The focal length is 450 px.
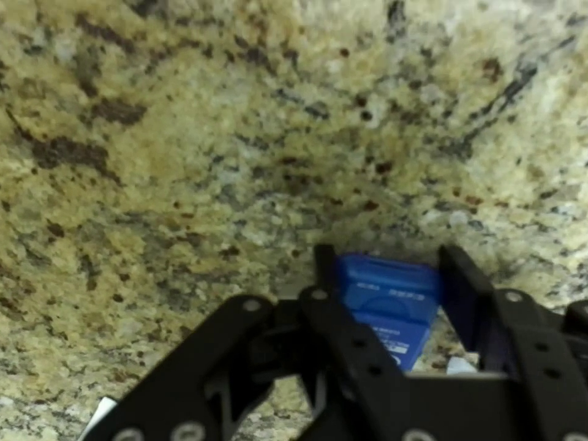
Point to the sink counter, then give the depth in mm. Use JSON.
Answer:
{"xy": [288, 141], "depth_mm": 151}

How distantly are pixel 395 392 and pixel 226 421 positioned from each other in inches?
1.59

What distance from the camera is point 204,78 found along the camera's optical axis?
0.472 feet

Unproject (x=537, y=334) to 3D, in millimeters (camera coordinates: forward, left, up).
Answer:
(99, -55, -26)

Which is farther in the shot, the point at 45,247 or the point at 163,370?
the point at 45,247

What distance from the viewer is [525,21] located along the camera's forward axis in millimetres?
127

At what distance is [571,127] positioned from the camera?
0.14 m

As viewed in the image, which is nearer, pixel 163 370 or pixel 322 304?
pixel 163 370

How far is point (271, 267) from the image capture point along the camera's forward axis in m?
0.18

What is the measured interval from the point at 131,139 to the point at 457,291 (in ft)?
0.41

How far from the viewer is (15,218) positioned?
0.18 m

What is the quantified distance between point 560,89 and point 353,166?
6.8 cm

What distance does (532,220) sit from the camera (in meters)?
0.16

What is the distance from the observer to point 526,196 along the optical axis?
0.500 ft

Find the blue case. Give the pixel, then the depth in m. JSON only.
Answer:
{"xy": [389, 298], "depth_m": 0.153}

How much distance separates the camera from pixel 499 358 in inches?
4.44

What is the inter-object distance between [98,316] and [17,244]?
0.04 meters

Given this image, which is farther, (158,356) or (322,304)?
(158,356)

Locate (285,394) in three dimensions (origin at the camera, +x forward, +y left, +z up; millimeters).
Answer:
(213, 4, -83)
